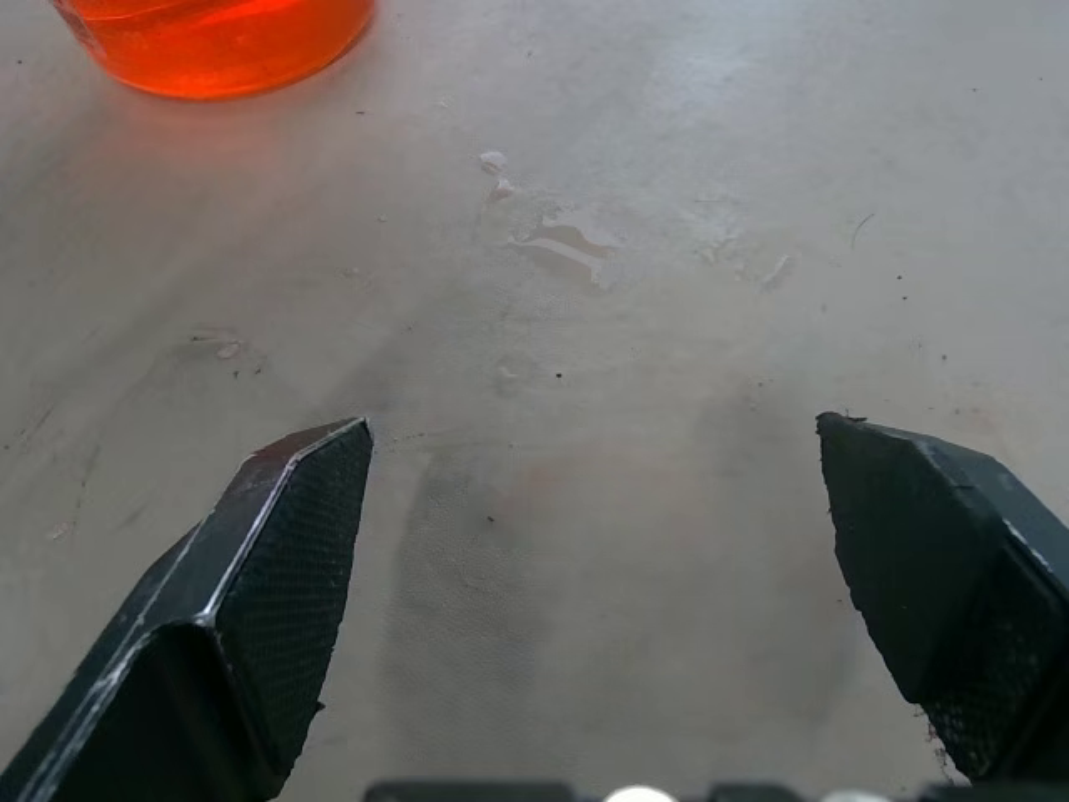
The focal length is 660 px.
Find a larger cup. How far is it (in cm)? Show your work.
Position in the image: (214, 37)
Opposite edges: (87, 50), (346, 50)
Size in pixels = 346 - 87 = 259 px
Real size ≈ 6.0 cm
Depth = focal length · real size / size in pixels = 660 · 6.0 / 259 = 15.3 cm
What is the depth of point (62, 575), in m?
0.105
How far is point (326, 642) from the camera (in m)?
0.080
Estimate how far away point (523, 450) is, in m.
0.116
